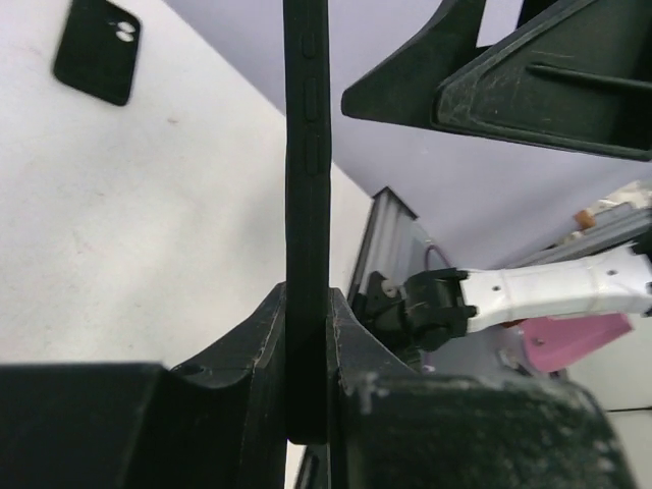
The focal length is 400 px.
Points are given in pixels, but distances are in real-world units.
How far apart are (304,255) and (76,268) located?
316 mm

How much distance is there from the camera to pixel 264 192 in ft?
1.757

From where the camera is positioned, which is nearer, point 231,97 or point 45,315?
point 45,315

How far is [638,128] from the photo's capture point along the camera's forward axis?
0.141m

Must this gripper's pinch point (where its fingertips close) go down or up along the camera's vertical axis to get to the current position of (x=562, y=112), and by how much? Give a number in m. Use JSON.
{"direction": "up", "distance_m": 0.065}

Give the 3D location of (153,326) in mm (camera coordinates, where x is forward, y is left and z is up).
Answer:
(365, 156, -71)

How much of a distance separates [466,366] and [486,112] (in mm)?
642

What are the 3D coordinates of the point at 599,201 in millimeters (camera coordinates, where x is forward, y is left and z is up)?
(700, -487, 84)

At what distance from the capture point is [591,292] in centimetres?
42.6

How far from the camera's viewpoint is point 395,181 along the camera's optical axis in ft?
2.441

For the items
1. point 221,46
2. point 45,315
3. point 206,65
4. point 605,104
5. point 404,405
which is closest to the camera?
point 404,405

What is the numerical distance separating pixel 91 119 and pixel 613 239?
2.494 feet

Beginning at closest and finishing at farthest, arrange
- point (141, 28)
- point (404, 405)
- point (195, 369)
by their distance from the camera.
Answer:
point (404, 405) → point (195, 369) → point (141, 28)

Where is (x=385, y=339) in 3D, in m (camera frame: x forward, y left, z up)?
(0.523, -0.081, -0.118)

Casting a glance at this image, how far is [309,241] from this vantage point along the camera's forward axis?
10.3 centimetres

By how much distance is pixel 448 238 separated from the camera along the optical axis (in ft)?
2.651

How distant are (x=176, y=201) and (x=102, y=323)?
15.6 centimetres

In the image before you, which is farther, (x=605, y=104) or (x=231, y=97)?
(x=231, y=97)

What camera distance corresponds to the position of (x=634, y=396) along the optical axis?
2.086 m

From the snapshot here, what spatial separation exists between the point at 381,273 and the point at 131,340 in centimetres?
38.9

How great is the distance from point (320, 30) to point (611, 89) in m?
0.109

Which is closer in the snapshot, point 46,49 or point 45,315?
point 45,315

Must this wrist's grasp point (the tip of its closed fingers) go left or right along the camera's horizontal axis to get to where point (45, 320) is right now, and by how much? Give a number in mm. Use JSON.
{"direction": "left", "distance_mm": 213}

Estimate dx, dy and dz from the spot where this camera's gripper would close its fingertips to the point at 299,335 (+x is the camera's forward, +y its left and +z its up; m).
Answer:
(-0.045, 0.001, -0.005)

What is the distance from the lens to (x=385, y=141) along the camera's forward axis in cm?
69.1

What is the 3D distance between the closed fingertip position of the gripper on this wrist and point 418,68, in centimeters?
14.7

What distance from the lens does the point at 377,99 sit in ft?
0.709
